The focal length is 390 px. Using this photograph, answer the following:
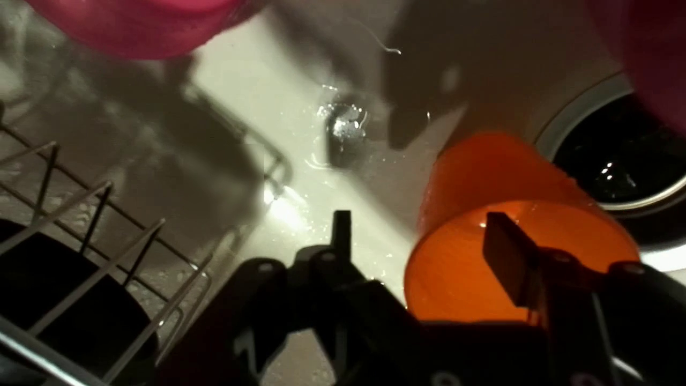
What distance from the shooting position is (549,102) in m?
0.180

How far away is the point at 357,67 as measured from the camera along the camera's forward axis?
193 millimetres

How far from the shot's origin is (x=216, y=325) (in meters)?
0.092

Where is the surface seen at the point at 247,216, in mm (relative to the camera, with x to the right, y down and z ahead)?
(-60, 13, 239)

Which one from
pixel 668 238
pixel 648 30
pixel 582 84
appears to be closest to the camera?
pixel 648 30

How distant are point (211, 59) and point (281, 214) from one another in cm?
9.4

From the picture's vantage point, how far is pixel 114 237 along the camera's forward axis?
0.826 feet

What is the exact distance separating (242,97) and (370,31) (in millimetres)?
77

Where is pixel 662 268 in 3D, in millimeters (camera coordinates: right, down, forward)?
(161, 38, 201)

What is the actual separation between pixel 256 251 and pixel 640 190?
0.207 metres

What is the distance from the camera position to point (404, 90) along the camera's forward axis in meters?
0.193

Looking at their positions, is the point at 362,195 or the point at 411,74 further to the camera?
the point at 362,195

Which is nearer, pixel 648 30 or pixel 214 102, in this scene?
pixel 648 30

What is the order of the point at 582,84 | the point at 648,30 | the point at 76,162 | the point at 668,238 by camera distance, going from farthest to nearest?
the point at 76,162 > the point at 668,238 > the point at 582,84 > the point at 648,30

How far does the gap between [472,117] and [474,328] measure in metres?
0.123

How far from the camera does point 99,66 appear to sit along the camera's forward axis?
0.704 feet

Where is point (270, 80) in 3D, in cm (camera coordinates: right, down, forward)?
(-3.9, -6.0, 20.5)

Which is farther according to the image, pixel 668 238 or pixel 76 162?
pixel 76 162

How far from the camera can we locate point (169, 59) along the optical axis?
0.687 feet

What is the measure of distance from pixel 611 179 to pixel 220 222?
21.4 cm

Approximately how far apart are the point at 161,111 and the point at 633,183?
0.248 meters

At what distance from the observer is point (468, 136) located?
19.6 centimetres

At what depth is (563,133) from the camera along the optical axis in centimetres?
18.8
